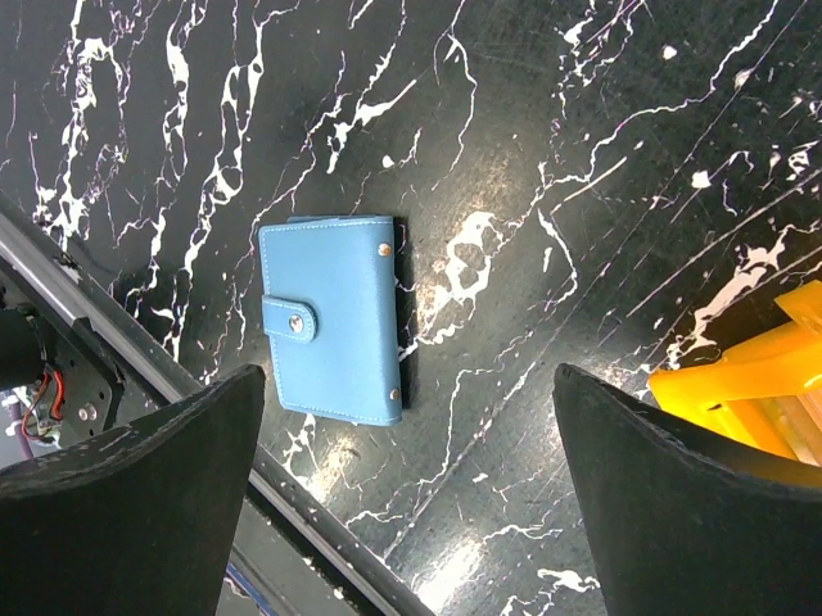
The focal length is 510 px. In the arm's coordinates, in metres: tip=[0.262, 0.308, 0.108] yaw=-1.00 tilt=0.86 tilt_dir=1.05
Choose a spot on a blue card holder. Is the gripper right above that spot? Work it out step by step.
Blue card holder: pixel (329, 302)
Going straight down, the gripper lands at: (509, 330)
Error right in the image: about -0.088 m
Error up in the image: about 0.011 m
Image right, in the arm's axes = (cos(yaw), sin(yaw)) = (cos(-1.00), sin(-1.00)) = (0.540, -0.841)
Image up, in the arm's axes = (-sin(yaw), cos(yaw)) = (0.841, 0.540)
Move = error right * image right + error up * image up = -0.088 * (0.540, -0.841) + 0.011 * (0.841, 0.540) = (-0.038, 0.080) m
Target = tip + move = (0.262, 0.308) + (-0.038, 0.080) = (0.224, 0.388) m
Length of the move = sqrt((-0.038)^2 + 0.080^2) = 0.089 m
Lined up (within 0.02 m)? 0.089 >= 0.02, so no
